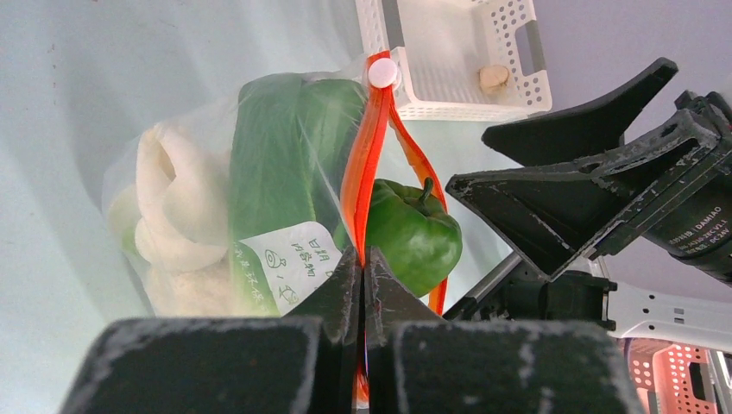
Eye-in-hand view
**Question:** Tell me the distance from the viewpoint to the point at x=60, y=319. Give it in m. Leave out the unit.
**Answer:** 0.279

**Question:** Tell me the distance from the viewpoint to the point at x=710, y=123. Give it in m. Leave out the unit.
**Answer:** 0.163

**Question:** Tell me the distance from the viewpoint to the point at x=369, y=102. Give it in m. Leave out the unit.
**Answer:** 0.168

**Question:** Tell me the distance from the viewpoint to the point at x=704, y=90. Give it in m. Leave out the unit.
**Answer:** 0.543

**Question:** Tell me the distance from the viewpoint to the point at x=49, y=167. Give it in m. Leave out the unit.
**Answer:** 0.286

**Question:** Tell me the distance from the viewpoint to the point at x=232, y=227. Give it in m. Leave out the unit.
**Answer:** 0.187

